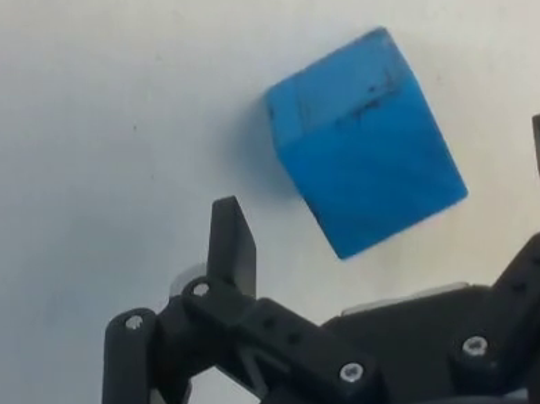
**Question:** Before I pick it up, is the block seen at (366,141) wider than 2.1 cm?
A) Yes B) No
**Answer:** A) Yes

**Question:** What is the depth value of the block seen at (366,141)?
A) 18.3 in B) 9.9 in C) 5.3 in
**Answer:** B) 9.9 in

